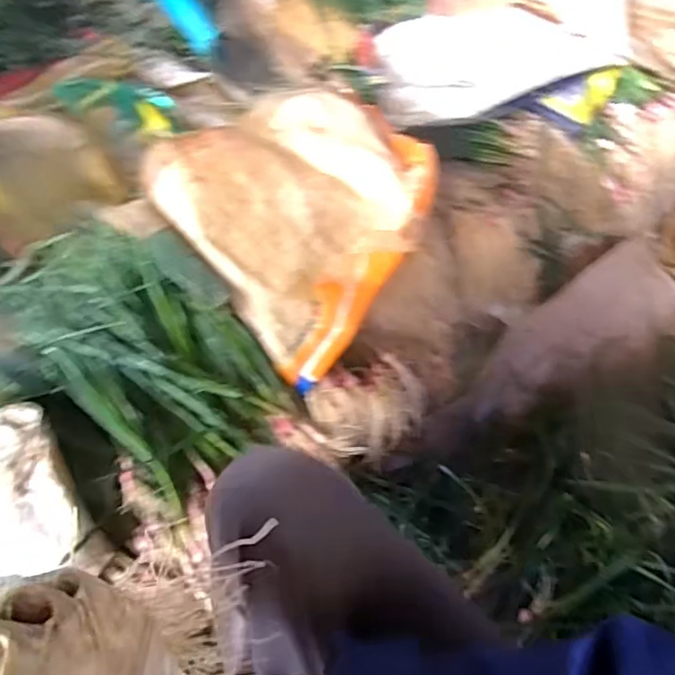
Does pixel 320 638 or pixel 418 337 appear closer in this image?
pixel 320 638

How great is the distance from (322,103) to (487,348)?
0.47 meters

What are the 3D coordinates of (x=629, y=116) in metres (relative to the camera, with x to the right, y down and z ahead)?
(0.496, -0.372, 0.938)

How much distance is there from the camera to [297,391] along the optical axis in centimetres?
75.5

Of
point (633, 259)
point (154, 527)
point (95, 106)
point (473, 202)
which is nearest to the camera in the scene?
point (154, 527)

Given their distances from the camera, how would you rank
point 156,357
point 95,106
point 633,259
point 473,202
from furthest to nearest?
point 95,106 → point 633,259 → point 473,202 → point 156,357

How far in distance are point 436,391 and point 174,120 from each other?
43.46 inches

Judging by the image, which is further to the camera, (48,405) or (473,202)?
(473,202)

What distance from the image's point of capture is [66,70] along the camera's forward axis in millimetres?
1822

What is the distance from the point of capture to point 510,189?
3.083 ft

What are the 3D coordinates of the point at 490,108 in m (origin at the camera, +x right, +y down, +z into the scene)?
(0.260, -0.383, 0.963)

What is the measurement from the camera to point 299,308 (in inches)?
31.16

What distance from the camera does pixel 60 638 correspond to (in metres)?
0.24

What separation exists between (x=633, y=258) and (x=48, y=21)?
77.99 inches

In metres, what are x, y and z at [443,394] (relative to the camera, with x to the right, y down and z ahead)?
(0.160, 0.085, 0.836)

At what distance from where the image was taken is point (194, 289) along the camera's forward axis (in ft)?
2.68

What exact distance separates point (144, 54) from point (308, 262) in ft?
4.61

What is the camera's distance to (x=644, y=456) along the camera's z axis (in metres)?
0.81

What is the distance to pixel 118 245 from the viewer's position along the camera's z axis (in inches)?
35.97

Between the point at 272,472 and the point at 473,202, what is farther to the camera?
the point at 473,202

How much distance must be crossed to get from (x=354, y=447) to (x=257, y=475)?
36.9cm

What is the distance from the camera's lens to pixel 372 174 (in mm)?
849

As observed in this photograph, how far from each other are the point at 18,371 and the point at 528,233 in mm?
789
